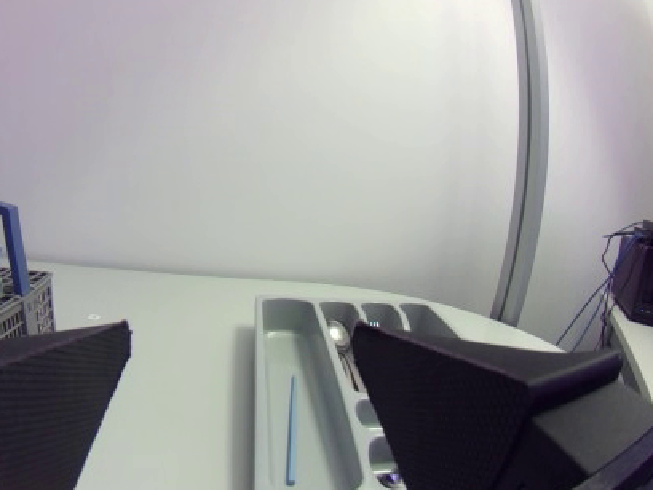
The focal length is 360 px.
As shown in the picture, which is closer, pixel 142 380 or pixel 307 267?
pixel 142 380

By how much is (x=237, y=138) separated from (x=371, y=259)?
0.41m

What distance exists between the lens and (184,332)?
1.633 feet

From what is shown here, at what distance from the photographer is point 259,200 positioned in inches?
30.48

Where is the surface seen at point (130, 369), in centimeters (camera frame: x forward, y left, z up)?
(37.3, 22.9, -15.4)

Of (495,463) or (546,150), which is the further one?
(546,150)

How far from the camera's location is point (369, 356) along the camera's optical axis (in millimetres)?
99

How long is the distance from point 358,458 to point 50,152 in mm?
849

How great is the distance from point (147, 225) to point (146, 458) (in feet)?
1.93

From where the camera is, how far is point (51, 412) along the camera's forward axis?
0.05m

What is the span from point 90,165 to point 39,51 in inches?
13.22

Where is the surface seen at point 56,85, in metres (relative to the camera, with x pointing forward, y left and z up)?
(0.601, 0.596, 0.376)

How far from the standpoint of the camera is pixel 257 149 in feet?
2.46

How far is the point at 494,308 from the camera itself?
728mm

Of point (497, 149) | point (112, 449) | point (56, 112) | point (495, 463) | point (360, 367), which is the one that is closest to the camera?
point (495, 463)

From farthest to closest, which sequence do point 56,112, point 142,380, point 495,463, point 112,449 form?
point 56,112
point 142,380
point 112,449
point 495,463

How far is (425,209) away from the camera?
86.8 cm

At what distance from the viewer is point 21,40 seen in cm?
54.2

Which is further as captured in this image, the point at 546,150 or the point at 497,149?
the point at 497,149

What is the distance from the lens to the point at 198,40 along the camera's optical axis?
0.66 m

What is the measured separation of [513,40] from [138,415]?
1181mm

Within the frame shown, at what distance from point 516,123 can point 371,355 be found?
1.01 metres

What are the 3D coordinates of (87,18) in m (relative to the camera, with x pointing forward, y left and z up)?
(0.580, 0.519, 0.536)
